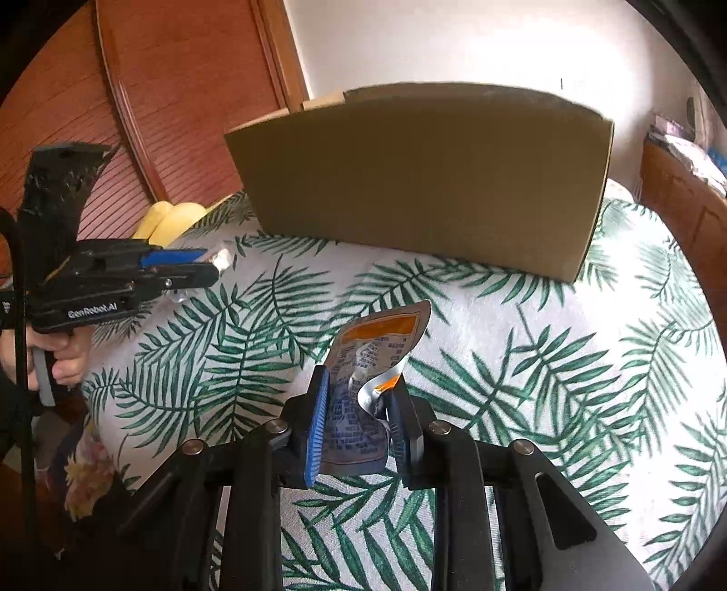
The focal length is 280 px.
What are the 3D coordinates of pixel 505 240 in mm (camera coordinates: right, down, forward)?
(103, -43, 172)

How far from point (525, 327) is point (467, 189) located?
9.5cm

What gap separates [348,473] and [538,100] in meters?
0.20

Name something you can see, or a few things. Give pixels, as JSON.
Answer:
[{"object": "wooden slatted door", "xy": [173, 91]}]

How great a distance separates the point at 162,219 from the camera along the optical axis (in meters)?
0.60

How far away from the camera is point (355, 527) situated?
0.312 ft

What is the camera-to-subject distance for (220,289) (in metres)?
0.24

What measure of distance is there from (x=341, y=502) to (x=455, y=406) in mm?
74

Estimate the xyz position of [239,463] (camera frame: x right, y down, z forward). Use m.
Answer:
(-0.031, 0.043, 0.060)

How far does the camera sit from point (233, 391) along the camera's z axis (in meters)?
0.16

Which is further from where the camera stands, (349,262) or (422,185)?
(349,262)

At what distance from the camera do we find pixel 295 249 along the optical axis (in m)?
0.26

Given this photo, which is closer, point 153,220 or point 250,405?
point 250,405

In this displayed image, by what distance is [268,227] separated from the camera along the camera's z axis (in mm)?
286

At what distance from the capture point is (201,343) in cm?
19.4

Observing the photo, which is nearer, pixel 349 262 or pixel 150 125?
pixel 349 262

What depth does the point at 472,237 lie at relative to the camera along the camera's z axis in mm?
185

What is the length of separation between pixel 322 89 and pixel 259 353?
7.490 ft
